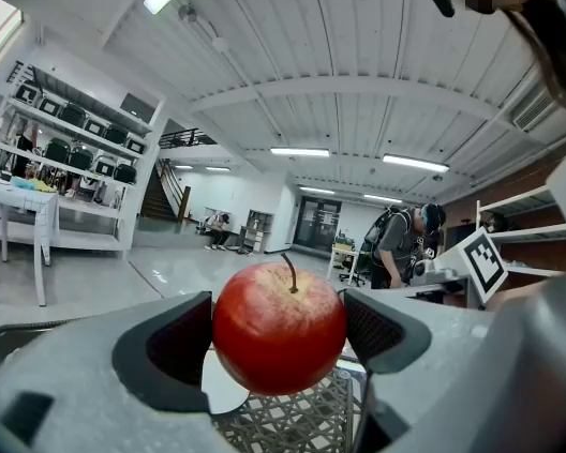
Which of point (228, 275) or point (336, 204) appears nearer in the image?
point (228, 275)

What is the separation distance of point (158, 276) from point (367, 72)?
12.369 ft

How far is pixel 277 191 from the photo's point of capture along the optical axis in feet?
15.941

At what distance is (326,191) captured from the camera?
5143 mm

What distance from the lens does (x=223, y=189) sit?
5248 millimetres

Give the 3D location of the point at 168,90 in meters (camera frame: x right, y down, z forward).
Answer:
(-2.055, -2.395, 1.946)

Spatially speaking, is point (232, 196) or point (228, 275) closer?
point (228, 275)

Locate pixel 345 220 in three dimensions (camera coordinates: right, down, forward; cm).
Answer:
(210.4, -20.0, 522.8)

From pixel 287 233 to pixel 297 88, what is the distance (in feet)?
14.484

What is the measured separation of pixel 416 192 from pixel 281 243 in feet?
15.801

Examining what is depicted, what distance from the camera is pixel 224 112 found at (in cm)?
279.0

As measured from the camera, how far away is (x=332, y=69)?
143.3 cm

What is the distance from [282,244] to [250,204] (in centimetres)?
176.9

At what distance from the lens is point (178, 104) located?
2.250 m

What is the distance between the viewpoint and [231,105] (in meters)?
2.531

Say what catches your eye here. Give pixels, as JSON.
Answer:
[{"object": "red apple", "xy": [279, 328]}]

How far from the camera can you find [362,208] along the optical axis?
5.133 metres

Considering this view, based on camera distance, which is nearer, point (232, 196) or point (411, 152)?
point (411, 152)
